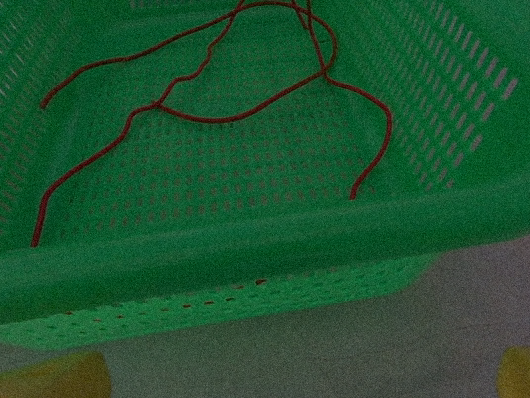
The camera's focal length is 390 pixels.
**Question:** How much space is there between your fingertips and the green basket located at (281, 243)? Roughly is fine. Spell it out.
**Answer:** three centimetres

